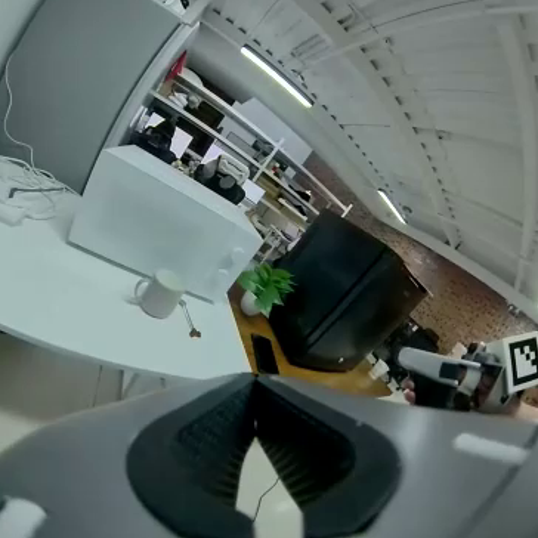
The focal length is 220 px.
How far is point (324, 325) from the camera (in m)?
0.67
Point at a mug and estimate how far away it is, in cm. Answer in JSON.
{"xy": [157, 300], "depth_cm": 46.4}
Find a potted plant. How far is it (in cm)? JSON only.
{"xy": [263, 297], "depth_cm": 69.8}
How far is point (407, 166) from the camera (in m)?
2.97
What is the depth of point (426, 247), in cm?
418.9
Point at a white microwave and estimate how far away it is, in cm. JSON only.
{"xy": [145, 216], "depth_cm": 48.6}
